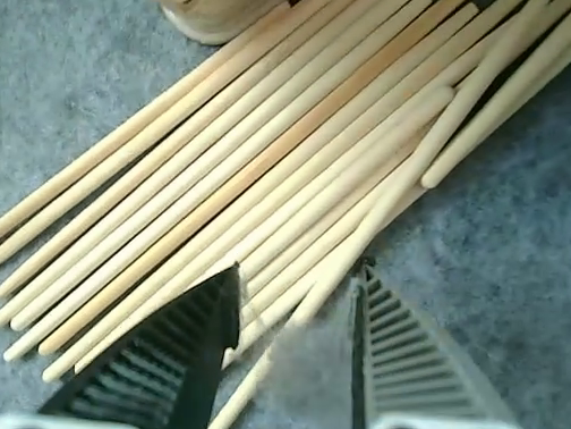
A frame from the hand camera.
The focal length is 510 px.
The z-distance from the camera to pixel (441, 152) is 153 mm.
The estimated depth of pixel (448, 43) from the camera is 149 mm.
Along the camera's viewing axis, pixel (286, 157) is 162 mm out.
